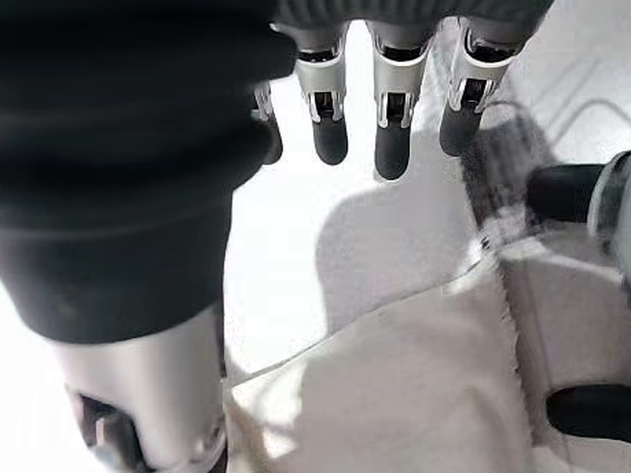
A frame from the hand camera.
camera depth of the point at (173, 230) - 6.2 cm
camera depth of the point at (190, 266) - 6.6 cm
camera depth of the point at (282, 253) - 38.1 cm
camera depth of the point at (472, 176) - 58.5 cm
camera depth of the point at (219, 101) - 6.2 cm
camera depth of the point at (160, 288) - 6.5 cm
d(the point at (190, 266), the point at (219, 101)) - 2.4 cm
